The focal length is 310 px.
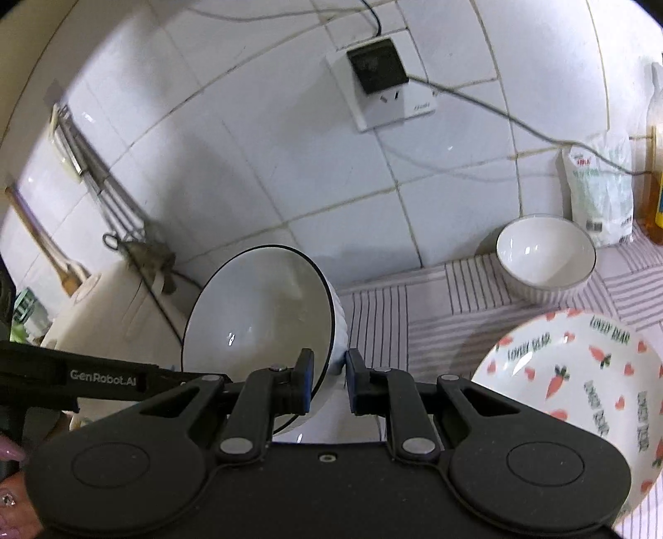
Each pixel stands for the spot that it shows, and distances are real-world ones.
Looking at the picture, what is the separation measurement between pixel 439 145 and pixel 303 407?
0.302 meters

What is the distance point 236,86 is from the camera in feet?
0.878

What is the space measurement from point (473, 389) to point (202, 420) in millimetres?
75

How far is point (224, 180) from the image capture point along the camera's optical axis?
1.164 feet

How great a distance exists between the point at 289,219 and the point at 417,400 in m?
0.340

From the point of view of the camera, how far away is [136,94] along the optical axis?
269 millimetres

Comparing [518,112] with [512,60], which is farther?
[518,112]

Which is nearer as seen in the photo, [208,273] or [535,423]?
[535,423]

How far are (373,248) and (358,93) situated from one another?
20.2 cm

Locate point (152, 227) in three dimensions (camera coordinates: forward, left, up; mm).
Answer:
(416, 273, 87)

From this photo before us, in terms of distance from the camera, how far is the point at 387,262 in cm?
41.5

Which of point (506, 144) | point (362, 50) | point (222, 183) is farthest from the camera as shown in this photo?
point (222, 183)

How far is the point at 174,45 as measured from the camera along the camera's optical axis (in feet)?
0.749

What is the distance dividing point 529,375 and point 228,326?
253mm

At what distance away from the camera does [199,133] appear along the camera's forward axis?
30.9 centimetres

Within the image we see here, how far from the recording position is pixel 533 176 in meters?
0.290

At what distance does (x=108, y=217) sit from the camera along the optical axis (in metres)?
0.383

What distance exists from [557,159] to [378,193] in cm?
22.8

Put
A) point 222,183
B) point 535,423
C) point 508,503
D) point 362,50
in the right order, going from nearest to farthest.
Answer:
point 508,503
point 535,423
point 362,50
point 222,183

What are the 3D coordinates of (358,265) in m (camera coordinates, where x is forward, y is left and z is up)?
(0.427, -0.041, 0.025)

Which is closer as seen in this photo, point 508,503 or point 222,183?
point 508,503

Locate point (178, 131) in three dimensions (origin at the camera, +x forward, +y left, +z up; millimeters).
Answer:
(307, 181, 184)

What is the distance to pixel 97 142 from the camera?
0.314 metres
